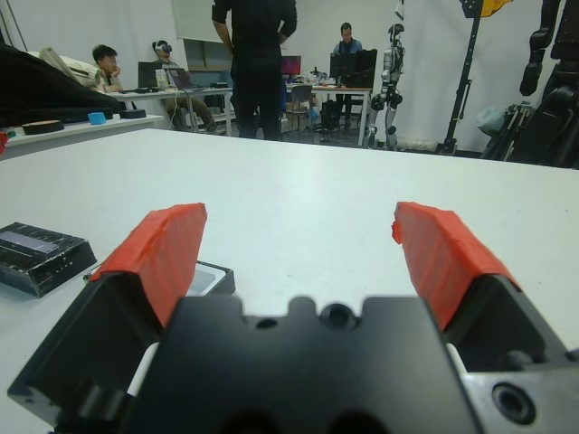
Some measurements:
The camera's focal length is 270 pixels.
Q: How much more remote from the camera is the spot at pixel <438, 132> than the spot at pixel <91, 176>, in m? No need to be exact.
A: About 2.2 meters
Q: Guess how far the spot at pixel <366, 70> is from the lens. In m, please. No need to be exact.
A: About 2.6 meters
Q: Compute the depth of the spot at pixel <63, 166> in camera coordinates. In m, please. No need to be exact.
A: About 0.5 meters
